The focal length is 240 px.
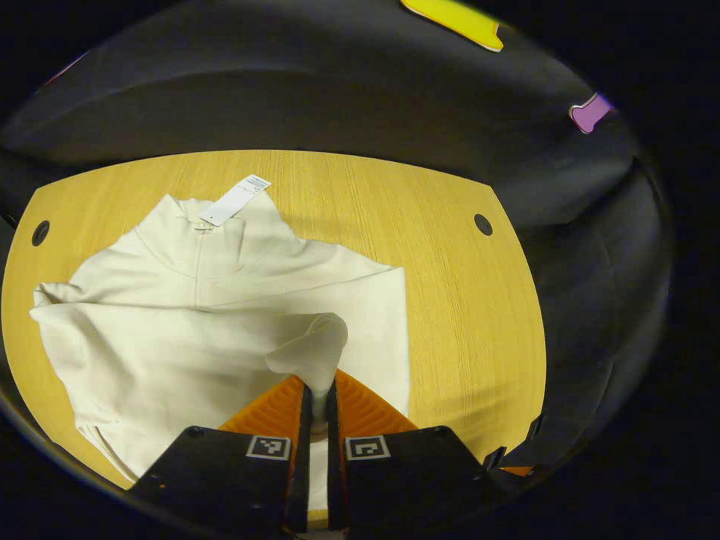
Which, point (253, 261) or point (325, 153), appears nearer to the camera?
point (253, 261)

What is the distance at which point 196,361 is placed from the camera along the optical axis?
15.7cm

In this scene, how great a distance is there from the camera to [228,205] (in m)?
0.218

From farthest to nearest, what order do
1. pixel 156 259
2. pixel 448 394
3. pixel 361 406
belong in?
pixel 448 394 > pixel 156 259 > pixel 361 406

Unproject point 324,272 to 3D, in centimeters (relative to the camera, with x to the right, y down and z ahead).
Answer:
(-3.4, 0.3, 23.1)

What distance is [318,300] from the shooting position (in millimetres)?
218

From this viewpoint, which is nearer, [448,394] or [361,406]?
[361,406]

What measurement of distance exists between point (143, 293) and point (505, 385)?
47.7 cm

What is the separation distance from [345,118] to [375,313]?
0.877 feet

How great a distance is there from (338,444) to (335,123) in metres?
0.343

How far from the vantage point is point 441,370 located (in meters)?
0.245

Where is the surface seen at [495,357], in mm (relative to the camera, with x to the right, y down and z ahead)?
(196, 136, 280)

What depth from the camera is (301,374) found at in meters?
0.126

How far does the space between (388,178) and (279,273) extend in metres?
0.218

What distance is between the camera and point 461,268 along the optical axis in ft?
1.005

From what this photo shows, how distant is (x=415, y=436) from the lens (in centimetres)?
6.8

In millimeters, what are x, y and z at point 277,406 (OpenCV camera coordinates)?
(-38, 76, 94)

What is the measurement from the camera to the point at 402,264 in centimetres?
27.4

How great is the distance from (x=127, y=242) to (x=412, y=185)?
0.378 metres

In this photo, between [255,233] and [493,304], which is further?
[493,304]

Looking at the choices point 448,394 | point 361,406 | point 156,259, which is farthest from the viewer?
point 448,394

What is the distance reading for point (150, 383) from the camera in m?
0.132

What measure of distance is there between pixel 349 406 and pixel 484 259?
0.317 meters
